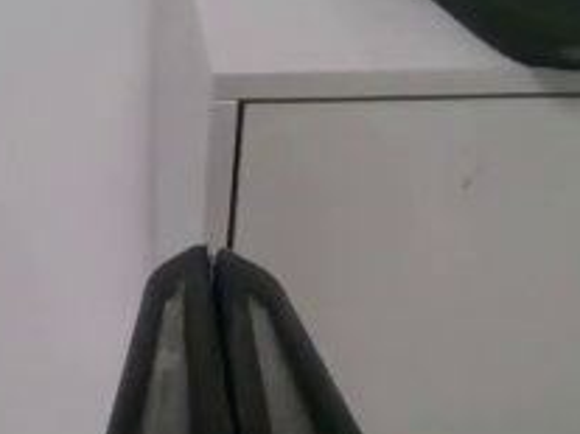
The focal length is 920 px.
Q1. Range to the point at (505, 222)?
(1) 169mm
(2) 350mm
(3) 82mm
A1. (2) 350mm

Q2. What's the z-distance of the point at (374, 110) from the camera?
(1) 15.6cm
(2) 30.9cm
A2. (2) 30.9cm

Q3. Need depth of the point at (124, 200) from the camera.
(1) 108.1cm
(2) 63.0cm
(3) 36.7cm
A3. (2) 63.0cm

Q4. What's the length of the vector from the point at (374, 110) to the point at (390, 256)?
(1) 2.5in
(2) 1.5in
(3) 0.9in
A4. (1) 2.5in

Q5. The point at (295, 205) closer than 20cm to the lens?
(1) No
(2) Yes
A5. (1) No

